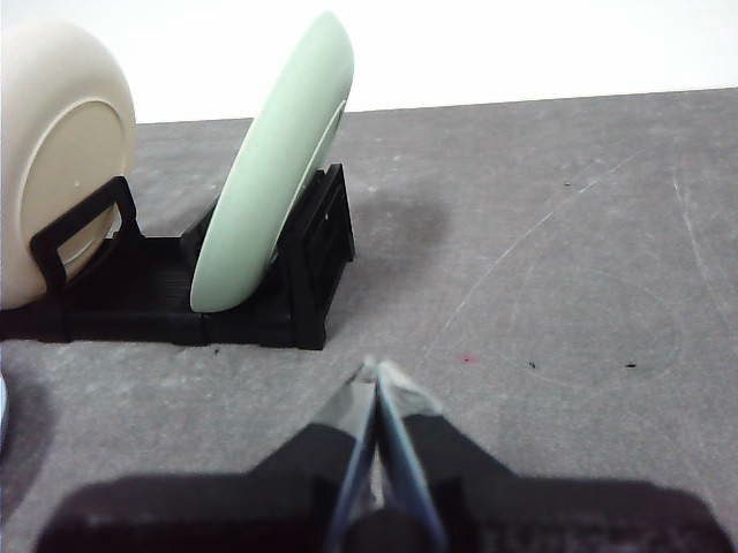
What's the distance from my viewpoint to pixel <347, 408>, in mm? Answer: 102 millimeters
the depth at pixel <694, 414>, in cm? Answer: 25.7 centimeters
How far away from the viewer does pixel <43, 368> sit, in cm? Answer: 33.8 centimeters
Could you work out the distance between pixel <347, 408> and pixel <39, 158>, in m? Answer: 0.297 meters
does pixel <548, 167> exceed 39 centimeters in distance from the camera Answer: Yes
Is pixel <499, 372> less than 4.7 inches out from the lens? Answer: No
